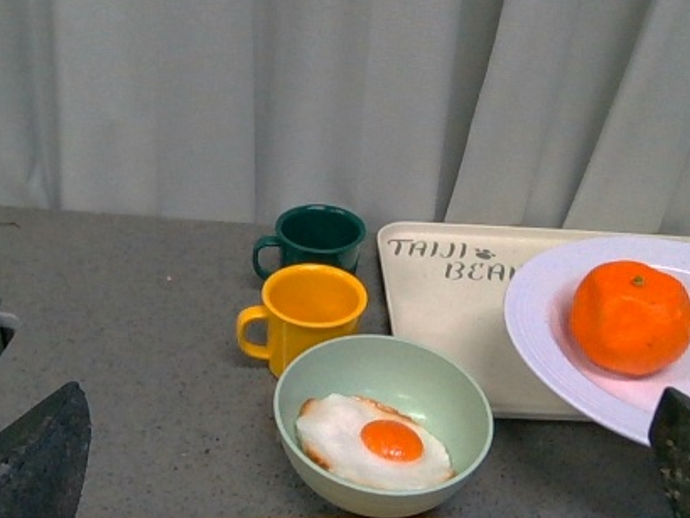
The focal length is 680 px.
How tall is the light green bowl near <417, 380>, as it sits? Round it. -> I'd say 5 cm.
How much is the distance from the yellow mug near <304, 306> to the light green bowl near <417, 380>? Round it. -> Close to 11 cm.
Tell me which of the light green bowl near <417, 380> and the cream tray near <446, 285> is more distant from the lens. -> Farther: the cream tray
